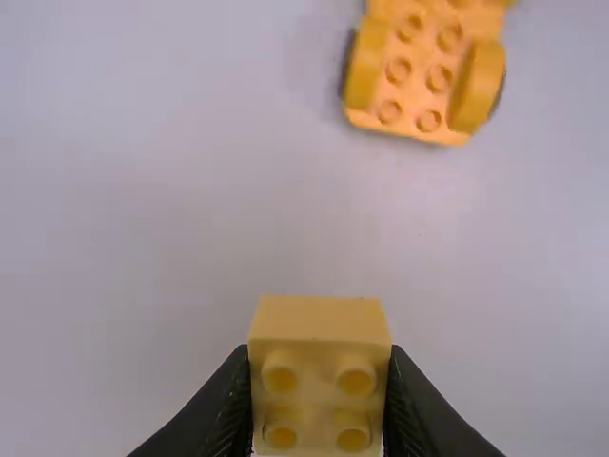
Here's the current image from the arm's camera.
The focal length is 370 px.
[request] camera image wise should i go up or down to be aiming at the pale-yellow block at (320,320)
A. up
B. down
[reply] A.
